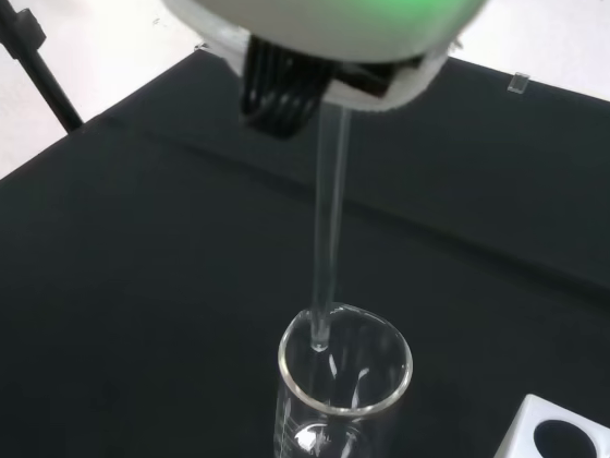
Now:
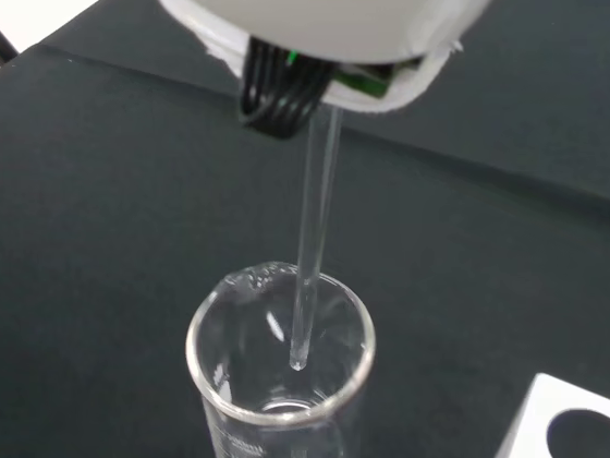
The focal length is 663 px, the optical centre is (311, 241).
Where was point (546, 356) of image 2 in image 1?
[526, 394]
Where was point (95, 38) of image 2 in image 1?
[150, 114]
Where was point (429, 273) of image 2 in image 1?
[434, 325]
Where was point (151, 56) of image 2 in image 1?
[199, 132]
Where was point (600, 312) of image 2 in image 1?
[567, 363]
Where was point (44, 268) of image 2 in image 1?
[121, 303]
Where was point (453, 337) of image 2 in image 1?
[454, 376]
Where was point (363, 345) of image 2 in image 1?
[403, 366]
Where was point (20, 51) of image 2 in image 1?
[84, 121]
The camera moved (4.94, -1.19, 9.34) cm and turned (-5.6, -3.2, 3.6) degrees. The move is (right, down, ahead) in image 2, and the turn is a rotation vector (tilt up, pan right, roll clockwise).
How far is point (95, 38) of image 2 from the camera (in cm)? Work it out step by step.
Same point in image 1: (150, 114)
Lens distortion: small
With the camera's turn undone = (150, 114) rotated by (5.6, 3.2, -3.6) degrees = (176, 57)
Disparity in x = 176 - 95 = 81 px
Pixels from centre = 176 - 311 = -135 px
Depth = (focal length × move right - pixels from centre × move ahead) / disparity = (663 × 4.94 - (-135) × 9.34) / 81 = (3275.22 - (-1260.9)) / 81 = 4536.12 / 81 = 56.0 cm
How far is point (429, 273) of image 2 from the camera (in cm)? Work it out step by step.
Same point in image 1: (434, 325)
Lens distortion: small
With the camera's turn undone = (434, 325) rotated by (5.6, 3.2, -3.6) degrees = (475, 251)
Disparity in x = 475 - 429 = 46 px
Pixels from centre = 475 - 311 = 164 px
Depth = (focal length × move right - pixels from centre × move ahead) / disparity = (663 × 4.94 - 164 × 9.34) / 46 = (3275.22 - 1531.76) / 46 = 1743.46 / 46 = 37.9 cm
